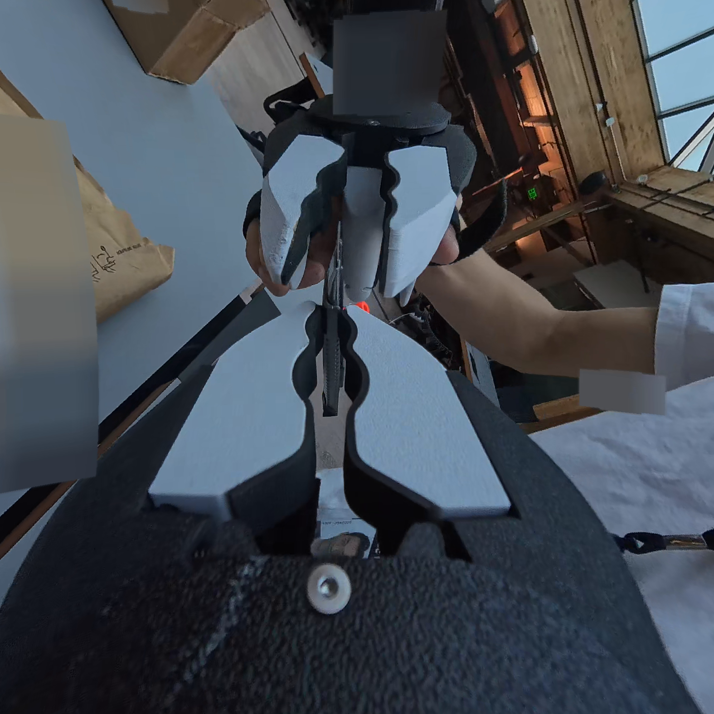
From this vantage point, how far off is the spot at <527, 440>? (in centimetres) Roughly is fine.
8 centimetres.
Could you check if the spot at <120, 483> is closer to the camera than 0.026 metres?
Nope.
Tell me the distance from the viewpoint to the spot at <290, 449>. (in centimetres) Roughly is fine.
7 centimetres.
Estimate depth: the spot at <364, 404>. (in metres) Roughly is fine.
0.08 metres.
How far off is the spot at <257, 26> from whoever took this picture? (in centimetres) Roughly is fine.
343 centimetres.
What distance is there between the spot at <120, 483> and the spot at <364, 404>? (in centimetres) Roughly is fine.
5 centimetres.
